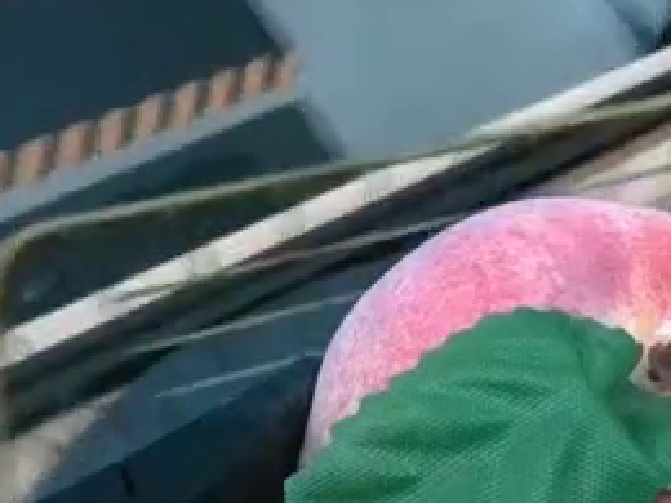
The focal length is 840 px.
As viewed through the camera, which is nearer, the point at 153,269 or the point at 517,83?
the point at 153,269

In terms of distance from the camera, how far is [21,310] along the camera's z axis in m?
0.378

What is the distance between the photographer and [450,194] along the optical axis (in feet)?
1.296

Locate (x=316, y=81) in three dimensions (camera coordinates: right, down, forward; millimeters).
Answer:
(-28, -302, 1525)

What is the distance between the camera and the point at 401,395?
76 mm

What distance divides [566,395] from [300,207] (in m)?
0.331

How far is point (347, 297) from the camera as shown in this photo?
376 mm

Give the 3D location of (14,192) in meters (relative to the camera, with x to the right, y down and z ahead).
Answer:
(-0.486, -0.092, 1.433)

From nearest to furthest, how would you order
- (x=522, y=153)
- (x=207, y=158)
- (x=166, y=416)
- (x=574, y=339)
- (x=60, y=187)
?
(x=574, y=339), (x=166, y=416), (x=522, y=153), (x=207, y=158), (x=60, y=187)

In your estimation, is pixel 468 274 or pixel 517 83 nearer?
pixel 468 274

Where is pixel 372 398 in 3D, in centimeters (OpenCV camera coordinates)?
(0.4, 1.4, 7.9)

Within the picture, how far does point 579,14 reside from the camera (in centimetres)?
158.7

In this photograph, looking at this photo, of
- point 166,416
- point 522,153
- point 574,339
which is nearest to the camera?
point 574,339

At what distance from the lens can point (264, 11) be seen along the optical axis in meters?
1.626

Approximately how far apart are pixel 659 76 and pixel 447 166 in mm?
134

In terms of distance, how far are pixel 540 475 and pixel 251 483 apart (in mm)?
31

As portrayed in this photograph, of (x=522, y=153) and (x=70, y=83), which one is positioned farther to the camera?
(x=70, y=83)

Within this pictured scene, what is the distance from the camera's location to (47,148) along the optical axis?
4.845 ft

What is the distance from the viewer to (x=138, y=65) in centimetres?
156.5

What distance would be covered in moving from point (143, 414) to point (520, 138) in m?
0.212

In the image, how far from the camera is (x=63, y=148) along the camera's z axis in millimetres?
1475

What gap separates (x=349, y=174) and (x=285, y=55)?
3.901 feet

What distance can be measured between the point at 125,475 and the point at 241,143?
72.8 centimetres
